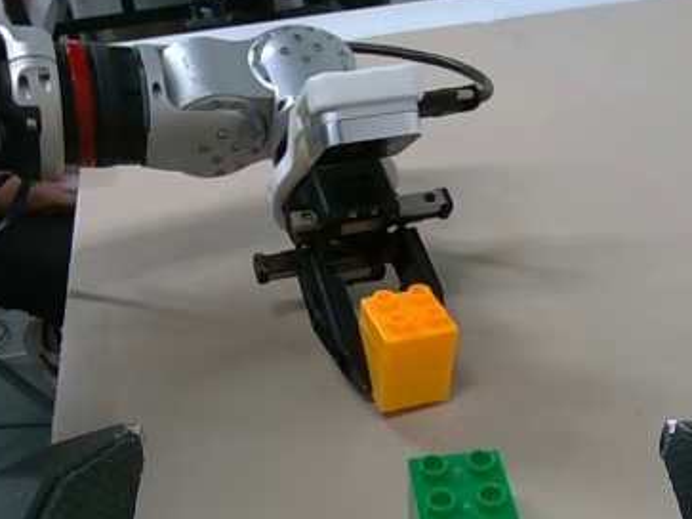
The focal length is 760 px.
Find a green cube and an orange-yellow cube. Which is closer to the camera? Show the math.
Green cube: pixel (462, 502), depth ≈ 23.2 cm
Orange-yellow cube: pixel (410, 336), depth ≈ 29.0 cm
Depths: 23.2 < 29.0
Closer: green cube
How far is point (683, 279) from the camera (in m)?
0.38
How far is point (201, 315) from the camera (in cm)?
38.9
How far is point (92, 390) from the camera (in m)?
0.35
